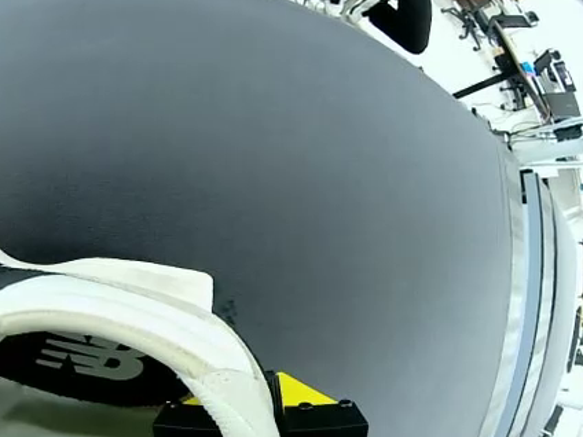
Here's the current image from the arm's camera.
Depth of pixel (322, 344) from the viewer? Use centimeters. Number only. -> 22.9
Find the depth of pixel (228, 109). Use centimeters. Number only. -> 22.1
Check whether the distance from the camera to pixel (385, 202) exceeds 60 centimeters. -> Nope
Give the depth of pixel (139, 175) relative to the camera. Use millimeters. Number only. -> 182
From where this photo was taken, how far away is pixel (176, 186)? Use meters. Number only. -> 0.194
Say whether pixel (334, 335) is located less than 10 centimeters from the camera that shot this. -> Nope
